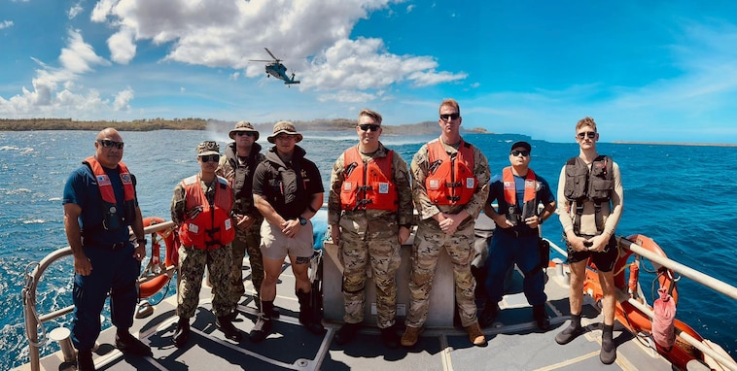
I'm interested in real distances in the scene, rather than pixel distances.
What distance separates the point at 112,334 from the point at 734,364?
4896 millimetres

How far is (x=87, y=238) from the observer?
8.43ft

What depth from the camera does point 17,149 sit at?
66.4 metres

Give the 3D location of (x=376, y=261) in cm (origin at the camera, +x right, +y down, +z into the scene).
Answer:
(7, 68, 306)

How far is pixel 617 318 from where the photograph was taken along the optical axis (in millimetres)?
3322

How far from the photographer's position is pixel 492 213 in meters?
3.28

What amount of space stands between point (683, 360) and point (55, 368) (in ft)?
16.2

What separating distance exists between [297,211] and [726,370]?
3466 millimetres

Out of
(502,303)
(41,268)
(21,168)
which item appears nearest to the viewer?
(41,268)

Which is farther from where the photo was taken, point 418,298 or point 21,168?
point 21,168

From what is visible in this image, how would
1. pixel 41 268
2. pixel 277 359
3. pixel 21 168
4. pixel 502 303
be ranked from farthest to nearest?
pixel 21 168, pixel 502 303, pixel 277 359, pixel 41 268

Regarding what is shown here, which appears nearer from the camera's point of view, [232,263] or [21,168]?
[232,263]

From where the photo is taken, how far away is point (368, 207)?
2.97m

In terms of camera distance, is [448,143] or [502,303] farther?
[502,303]

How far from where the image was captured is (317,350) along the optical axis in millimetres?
3143

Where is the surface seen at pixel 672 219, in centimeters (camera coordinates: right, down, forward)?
(1354, 150, 1536)

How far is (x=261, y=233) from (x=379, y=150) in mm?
1369

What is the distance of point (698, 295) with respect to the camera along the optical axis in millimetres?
8023

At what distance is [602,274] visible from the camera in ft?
9.64

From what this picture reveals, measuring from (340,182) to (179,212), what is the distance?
4.71 feet

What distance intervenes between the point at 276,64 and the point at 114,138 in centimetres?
5067

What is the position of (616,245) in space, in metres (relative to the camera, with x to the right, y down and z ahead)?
(2.12, 0.51, 2.94)

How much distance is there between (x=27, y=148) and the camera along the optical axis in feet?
226
